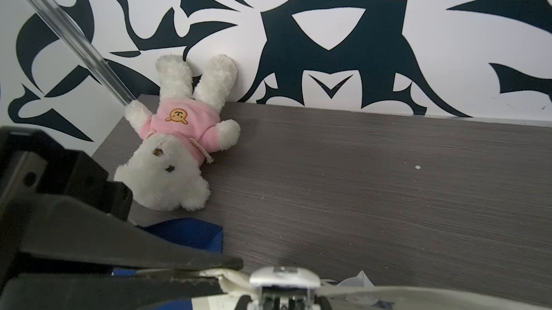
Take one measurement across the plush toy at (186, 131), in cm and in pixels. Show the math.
Actual size ~ 20.0 cm
Opposite edges: (130, 123), (237, 139)
Size in the image = sqrt((237 - 130)**2 + (139 - 123)**2) = 108 px
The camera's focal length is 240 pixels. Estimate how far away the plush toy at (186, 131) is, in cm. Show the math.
Distance = focal length * actual size / size in the image = 240 * 20.0 / 108 = 44.4 cm
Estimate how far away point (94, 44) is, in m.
0.588
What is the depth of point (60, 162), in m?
0.111
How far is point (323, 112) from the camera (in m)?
0.507
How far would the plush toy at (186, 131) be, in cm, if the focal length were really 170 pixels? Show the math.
Distance = focal length * actual size / size in the image = 170 * 20.0 / 108 = 31.5 cm
